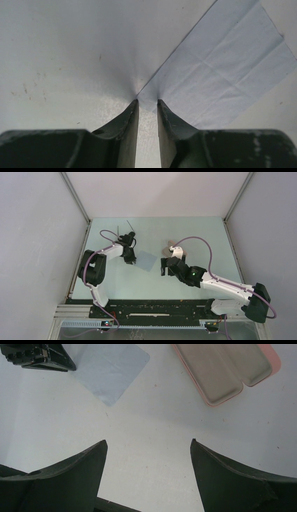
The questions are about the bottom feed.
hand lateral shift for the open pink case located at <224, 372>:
14.2 cm right
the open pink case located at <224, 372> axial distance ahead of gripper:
17.8 cm
